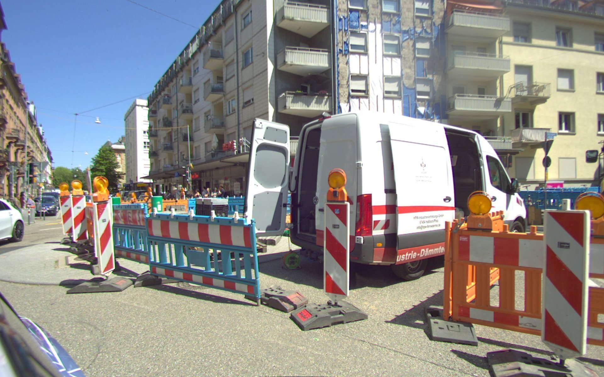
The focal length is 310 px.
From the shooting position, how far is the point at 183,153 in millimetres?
35815

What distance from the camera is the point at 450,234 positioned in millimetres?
4482

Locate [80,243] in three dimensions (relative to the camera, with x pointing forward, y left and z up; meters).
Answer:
(8.15, 5.63, -1.40)

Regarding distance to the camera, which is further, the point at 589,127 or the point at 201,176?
the point at 201,176

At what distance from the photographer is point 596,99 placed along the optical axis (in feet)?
78.4

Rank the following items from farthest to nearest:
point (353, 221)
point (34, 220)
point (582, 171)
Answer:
point (582, 171) → point (34, 220) → point (353, 221)

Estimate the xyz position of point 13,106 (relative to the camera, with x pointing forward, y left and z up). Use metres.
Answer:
(38.15, 34.44, 9.62)

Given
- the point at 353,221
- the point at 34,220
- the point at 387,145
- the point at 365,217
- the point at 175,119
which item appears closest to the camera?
the point at 365,217

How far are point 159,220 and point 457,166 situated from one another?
4.47 metres

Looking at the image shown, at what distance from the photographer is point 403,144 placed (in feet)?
14.1

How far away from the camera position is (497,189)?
19.8 feet

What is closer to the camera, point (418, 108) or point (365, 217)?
point (365, 217)

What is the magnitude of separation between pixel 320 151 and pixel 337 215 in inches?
44.9

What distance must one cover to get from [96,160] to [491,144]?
283ft

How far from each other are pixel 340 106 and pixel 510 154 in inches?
144

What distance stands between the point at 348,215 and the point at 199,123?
30.4 metres

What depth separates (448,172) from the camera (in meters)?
4.55

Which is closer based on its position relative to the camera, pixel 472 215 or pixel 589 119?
pixel 472 215

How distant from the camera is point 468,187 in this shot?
16.0 feet

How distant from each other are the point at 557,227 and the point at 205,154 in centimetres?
2944

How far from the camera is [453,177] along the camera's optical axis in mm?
4663

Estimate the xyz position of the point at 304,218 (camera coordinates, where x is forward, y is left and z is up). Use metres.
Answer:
(5.40, -0.13, -0.53)

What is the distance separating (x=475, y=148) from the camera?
17.4ft
